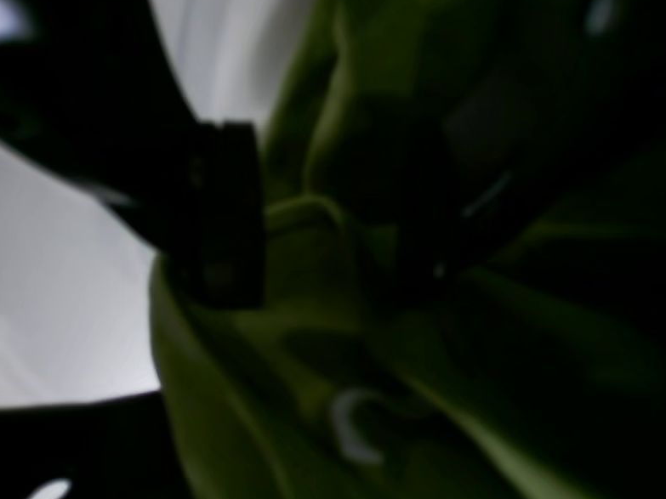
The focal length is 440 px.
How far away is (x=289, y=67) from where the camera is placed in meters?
0.146

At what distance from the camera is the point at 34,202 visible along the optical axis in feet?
0.639

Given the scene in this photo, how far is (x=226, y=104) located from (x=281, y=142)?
0.027 metres

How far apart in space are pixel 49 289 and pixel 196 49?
130 mm

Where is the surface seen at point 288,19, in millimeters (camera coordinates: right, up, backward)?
(-15, 76, -143)

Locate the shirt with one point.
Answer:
(309, 411)

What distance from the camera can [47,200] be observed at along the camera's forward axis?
19.2 cm

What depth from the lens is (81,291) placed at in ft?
0.652

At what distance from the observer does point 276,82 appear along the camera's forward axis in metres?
0.149

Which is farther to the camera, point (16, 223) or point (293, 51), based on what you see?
point (16, 223)

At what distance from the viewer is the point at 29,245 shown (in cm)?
20.1

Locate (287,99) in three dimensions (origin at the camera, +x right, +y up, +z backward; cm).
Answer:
(-1.6, 5.2, -14.8)

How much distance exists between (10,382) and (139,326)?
0.283 feet

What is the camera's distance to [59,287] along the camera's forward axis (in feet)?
0.662

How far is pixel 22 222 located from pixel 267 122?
5.08 inches

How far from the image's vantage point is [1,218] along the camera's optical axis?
20.3 cm

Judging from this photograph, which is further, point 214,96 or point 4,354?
point 4,354
